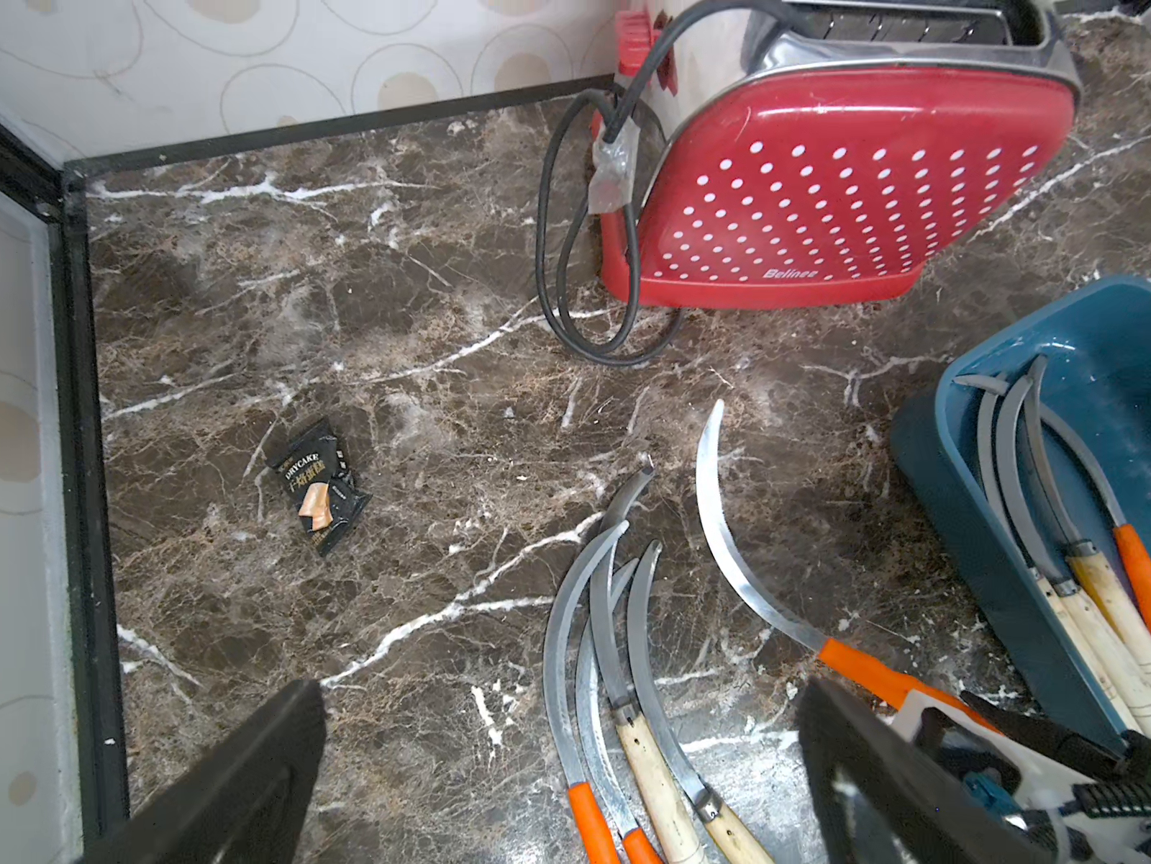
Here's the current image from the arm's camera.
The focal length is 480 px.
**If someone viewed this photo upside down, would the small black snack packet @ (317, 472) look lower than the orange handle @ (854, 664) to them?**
yes

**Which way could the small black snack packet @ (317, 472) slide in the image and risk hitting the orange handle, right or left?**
right

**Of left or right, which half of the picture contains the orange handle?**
right

